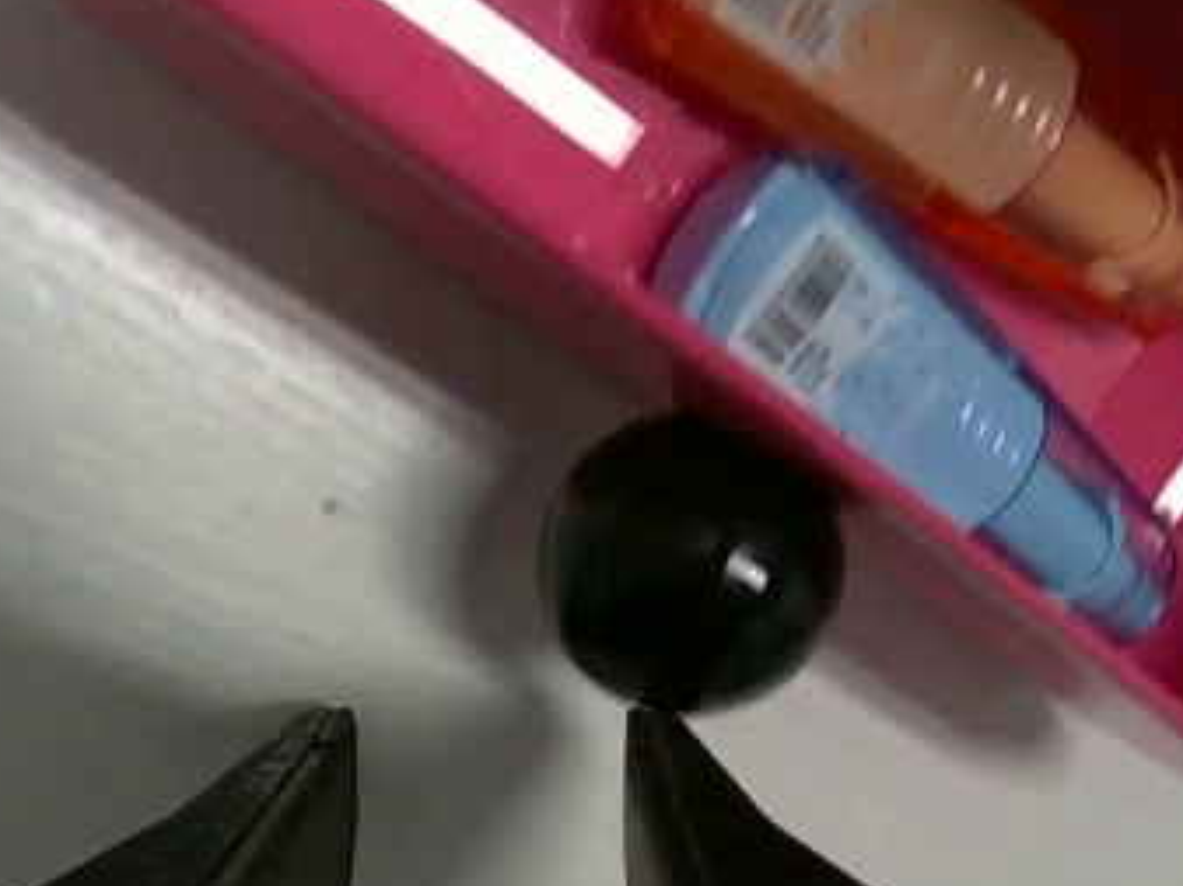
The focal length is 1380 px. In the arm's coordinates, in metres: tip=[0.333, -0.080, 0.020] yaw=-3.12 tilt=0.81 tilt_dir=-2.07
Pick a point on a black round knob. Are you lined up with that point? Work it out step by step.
Black round knob: at (687, 555)
Going straight down, the gripper lands at: (444, 712)
Error right in the picture ≈ 0.011 m
Error up in the picture ≈ 0.023 m
Picture right, in the arm's axes = (cos(yaw), sin(yaw)) = (cos(-3.12), sin(-3.12)) = (-1.000, -0.022)
Picture up, in the arm's axes = (-sin(yaw), cos(yaw)) = (0.022, -1.000)
Move = error right × picture right + error up × picture up = 0.011 × (-1.000, -0.022) + 0.023 × (0.022, -1.000) = (-0.010, -0.023) m
New position = tip + move = (0.333, -0.080) + (-0.010, -0.023) = (0.323, -0.103) m
Distance to move = √((-0.010)² + (-0.023)²) = 0.025 m
Lined up (within 0.02 m)? 0.025 ≥ 0.02, so no
